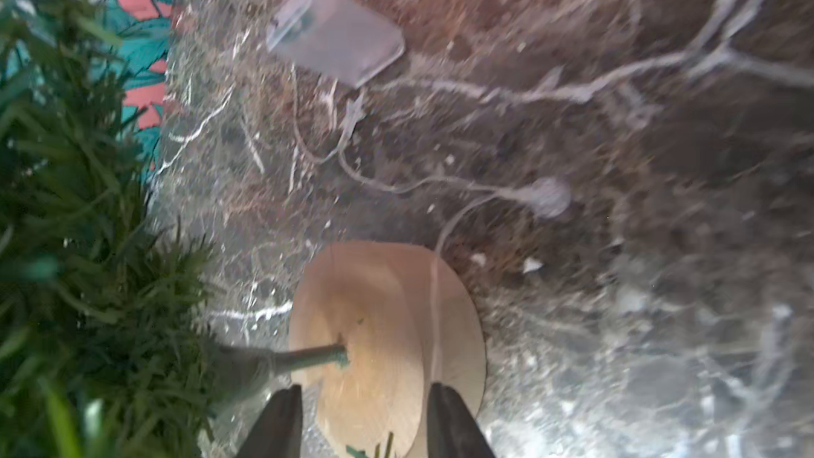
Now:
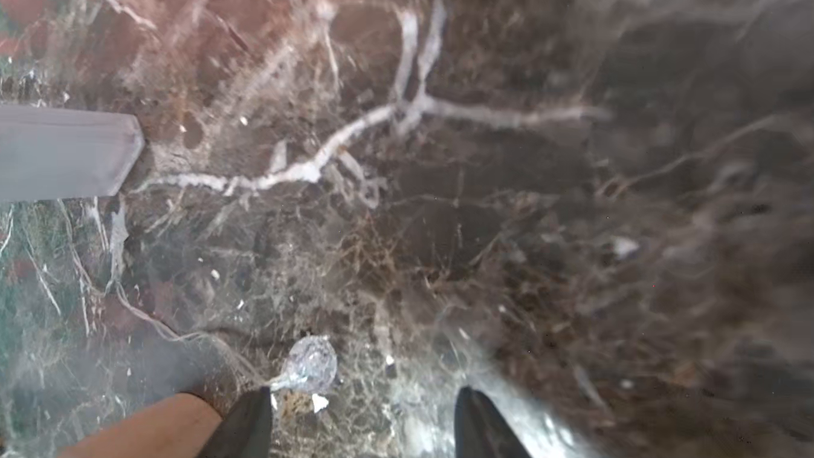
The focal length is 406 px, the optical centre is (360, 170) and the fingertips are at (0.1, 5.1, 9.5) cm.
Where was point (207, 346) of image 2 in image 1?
[423, 212]
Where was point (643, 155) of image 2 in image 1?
out of view
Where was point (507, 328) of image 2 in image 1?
[749, 229]
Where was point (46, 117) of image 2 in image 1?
[355, 11]
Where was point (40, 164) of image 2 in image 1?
[335, 45]
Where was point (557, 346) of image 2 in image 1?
[795, 247]
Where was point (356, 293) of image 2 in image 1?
[600, 189]
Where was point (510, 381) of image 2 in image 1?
[738, 267]
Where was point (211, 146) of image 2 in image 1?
[478, 62]
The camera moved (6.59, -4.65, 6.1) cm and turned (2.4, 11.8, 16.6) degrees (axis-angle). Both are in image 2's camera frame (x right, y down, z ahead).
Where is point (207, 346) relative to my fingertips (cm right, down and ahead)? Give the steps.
Match in image 1: (423, 212)
Lens distortion: small
Without the rotation = (423, 212) rotated by (-2.4, -11.8, -16.6) degrees = (352, 221)
Shift in x = 352 − 207 = 145 px
Pixels from centre = 352 − 360 = -8 px
Depth = (focal length × move right − pixels from centre × move ahead) ÷ shift = (406 × 6.59 − (-8) × 6.1) ÷ 145 = (2675.54 − (-48.8)) ÷ 145 = 2724.34 ÷ 145 = 18.8 cm
Right of the camera ≈ -7.1 cm
Down from the camera ≈ 7.6 cm
From the fingertips = (right, down, depth) − fingertips = (-7.1, 7.6, 18.8) − (0.1, 5.1, 9.5) = (-7.2, 2.5, 9.3) cm
Between the fingers? no
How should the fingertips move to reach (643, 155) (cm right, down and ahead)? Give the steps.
Match in image 1: out of view, so can't triangulate
Depth ≈ 8.2 cm
Right of the camera = (x − centre x) × depth ÷ focal length = (643 − 360) × 8.2 ÷ 406 = 5.7 cm
Down from the camera = (y − centre y) × depth ÷ focal length = (155 − 170) × 8.2 ÷ 406 = -0.3 cm
From the fingertips = (right, down, depth) − fingertips = (5.7, -0.3, 8.2) − (0.1, 5.1, 9.5) = (5.6, -5.4, -1.3) cm
Between the fingers? no
